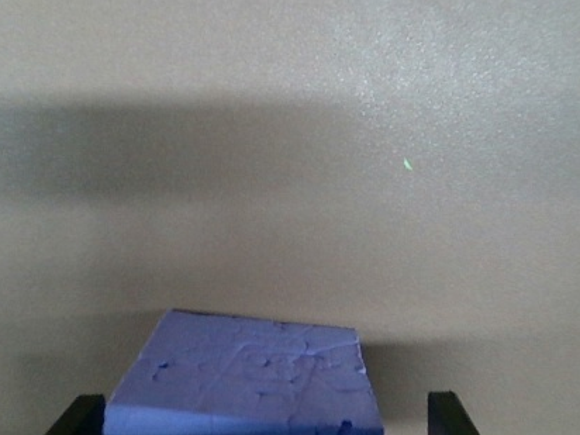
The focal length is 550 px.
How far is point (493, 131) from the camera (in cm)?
16.4
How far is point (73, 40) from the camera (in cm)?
15.7
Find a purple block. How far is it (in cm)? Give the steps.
Position in the image: (242, 428)
Edge pixels: (104, 424), (380, 424)
Span in pixels = 380 - 104 = 276 px
Physical span ≈ 6.0 cm
Distance = focal length * physical span / span in pixels = 550 * 6.0 / 276 = 12.0 cm
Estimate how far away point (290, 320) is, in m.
0.17
